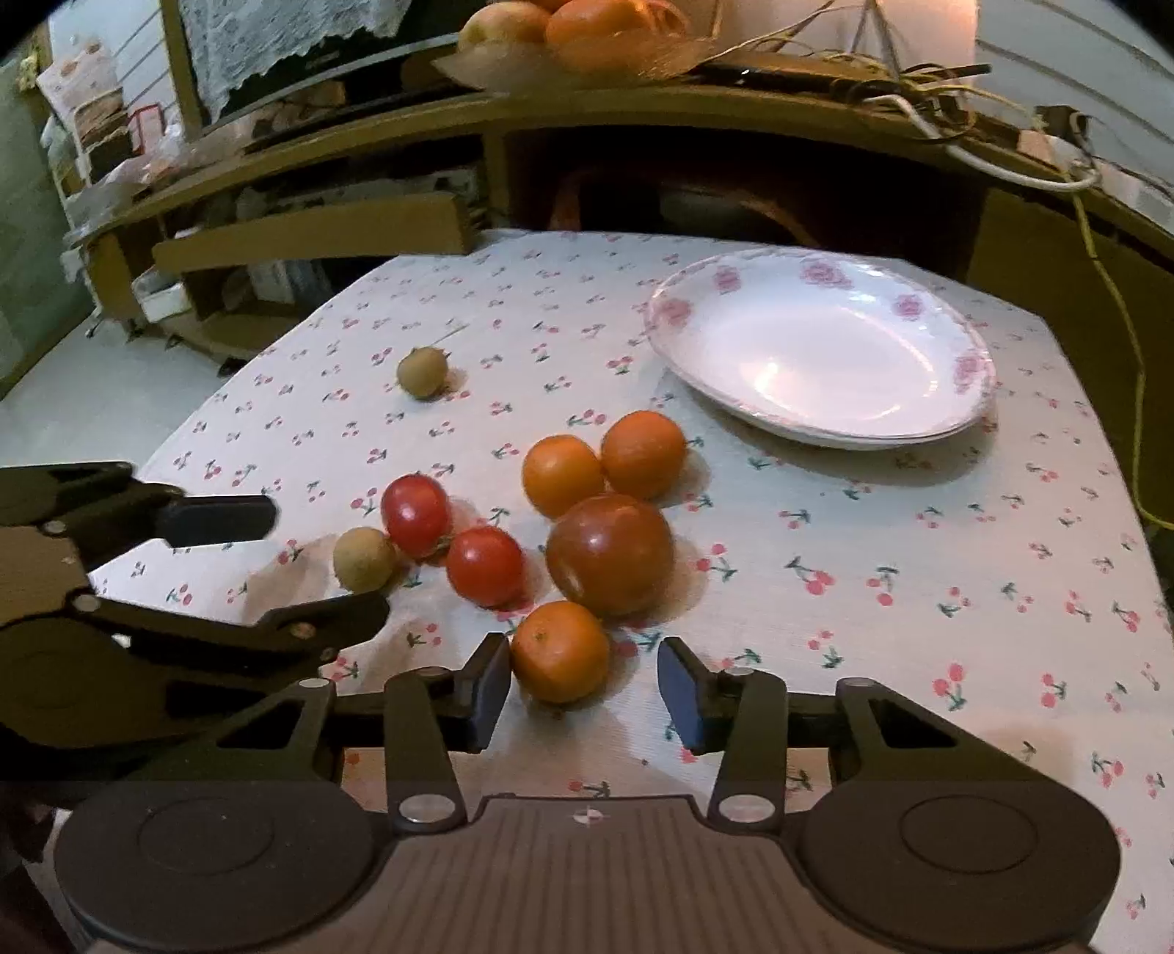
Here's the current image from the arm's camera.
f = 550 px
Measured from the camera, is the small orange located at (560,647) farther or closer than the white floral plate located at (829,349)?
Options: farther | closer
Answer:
closer
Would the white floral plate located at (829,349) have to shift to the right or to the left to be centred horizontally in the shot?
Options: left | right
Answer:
left
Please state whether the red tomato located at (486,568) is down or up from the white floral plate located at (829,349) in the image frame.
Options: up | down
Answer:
down
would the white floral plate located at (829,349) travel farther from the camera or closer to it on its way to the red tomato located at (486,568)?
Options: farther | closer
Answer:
closer
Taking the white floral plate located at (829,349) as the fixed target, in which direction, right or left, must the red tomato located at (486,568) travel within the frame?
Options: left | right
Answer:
right
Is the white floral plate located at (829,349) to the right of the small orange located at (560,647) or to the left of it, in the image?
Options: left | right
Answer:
right
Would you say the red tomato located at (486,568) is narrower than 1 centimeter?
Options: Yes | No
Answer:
No
